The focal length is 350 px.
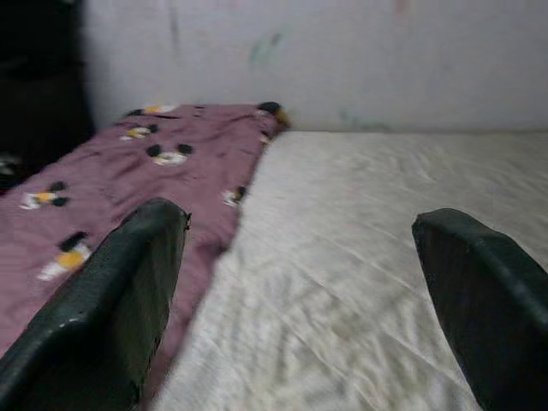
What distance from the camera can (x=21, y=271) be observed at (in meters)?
0.587

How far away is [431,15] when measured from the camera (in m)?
1.028

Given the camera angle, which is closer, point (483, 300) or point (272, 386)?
point (483, 300)

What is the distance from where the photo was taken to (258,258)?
2.015ft

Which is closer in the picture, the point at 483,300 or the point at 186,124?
the point at 483,300

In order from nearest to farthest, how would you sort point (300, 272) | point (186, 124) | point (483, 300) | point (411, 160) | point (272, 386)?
point (483, 300) → point (272, 386) → point (300, 272) → point (411, 160) → point (186, 124)

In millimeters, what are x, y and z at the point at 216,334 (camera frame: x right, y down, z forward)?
(-79, 178, 473)

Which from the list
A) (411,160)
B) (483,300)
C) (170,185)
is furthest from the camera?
(411,160)

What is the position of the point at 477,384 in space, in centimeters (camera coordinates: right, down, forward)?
(4.4, 3.9, 7.5)

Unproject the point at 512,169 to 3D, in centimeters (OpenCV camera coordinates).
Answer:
(61.1, -8.6, 89.1)

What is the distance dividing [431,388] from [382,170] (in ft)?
1.989

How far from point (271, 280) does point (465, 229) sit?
49.7 cm

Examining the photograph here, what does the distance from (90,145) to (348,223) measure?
2.750 feet

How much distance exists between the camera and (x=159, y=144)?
1036 millimetres

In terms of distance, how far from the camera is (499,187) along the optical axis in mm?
810

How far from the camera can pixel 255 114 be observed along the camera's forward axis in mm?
1168

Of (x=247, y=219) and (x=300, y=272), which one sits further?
(x=247, y=219)

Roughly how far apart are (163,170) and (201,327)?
1.735ft

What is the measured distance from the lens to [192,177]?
860 millimetres

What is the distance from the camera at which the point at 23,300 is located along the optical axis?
1.703ft

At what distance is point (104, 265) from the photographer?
0.208 feet

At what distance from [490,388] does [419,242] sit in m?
0.041
